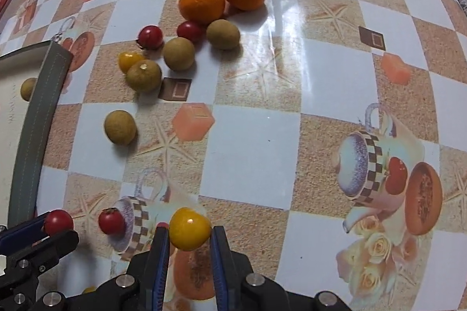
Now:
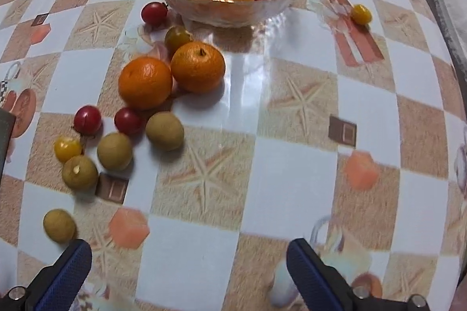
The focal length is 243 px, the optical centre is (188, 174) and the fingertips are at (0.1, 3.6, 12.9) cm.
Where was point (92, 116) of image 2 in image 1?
[155, 32]
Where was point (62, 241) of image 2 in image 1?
[122, 140]
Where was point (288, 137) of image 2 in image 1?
[328, 40]
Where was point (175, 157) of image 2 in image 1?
[233, 56]
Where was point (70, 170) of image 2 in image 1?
[136, 68]
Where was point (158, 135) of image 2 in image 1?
[218, 33]
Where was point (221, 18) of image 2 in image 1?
out of view
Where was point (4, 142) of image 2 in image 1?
[61, 75]
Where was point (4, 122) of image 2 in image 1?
[62, 56]
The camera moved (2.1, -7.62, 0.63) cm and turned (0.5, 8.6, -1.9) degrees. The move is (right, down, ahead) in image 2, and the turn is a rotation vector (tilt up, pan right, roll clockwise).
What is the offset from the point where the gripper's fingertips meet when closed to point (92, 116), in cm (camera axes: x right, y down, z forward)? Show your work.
In image 1: (155, 32)
Lens distortion: too large to triangulate
Depth ≈ 16.5 cm
Right of the camera ≈ -7.1 cm
Down from the camera ≈ -4.3 cm
From the fingertips = (right, down, depth) − fingertips = (-7.1, -4.3, 16.5) − (0.1, 3.6, 12.9) = (-7.2, -7.9, 3.6) cm
Is that point where the fingertips would close? no
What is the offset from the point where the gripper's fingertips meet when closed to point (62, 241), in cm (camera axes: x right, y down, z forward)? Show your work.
In image 1: (122, 140)
Lens distortion: too large to triangulate
Depth ≈ 15.9 cm
Right of the camera ≈ -9.4 cm
Down from the camera ≈ 5.0 cm
From the fingertips = (right, down, depth) − fingertips = (-9.4, 5.0, 15.9) − (0.1, 3.6, 12.9) = (-9.5, 1.4, 3.0) cm
Is that point where the fingertips would close? no
